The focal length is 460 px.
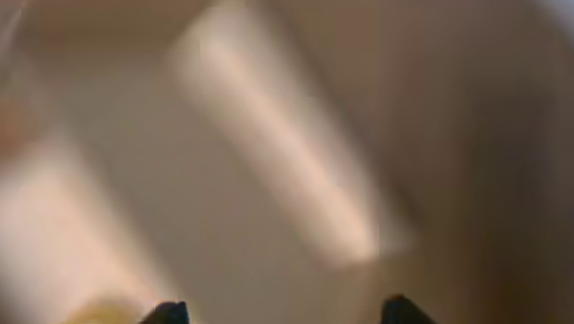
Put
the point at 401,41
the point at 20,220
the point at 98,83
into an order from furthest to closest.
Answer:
the point at 401,41
the point at 98,83
the point at 20,220

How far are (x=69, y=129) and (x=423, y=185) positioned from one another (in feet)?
0.821

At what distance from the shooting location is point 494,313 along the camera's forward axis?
33.5 cm

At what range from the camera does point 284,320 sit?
0.998 ft

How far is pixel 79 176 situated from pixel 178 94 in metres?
0.084

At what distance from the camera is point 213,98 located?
31.7 cm

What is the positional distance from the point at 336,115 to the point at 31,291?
0.231 metres

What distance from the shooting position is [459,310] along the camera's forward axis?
1.082 feet

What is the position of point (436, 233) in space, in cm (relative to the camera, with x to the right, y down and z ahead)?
(11.0, 5.3, 33.5)

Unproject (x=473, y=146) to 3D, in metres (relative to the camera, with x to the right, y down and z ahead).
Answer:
(0.145, -0.012, 0.351)

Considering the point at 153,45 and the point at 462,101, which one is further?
the point at 462,101

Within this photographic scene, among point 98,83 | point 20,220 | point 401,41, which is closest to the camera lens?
point 20,220

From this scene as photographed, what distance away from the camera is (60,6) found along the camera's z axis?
30.6 centimetres

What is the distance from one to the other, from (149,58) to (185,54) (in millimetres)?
25

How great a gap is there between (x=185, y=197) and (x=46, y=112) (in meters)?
0.105

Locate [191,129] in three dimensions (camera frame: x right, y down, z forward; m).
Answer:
(-0.065, -0.022, 0.311)

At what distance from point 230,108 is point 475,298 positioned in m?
0.226

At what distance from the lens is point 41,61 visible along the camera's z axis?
0.298 metres

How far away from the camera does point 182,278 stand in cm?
29.5

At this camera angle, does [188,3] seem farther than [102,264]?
Yes

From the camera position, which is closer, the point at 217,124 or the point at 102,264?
the point at 102,264

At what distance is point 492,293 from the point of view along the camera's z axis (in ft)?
1.104

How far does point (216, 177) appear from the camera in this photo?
30.9cm
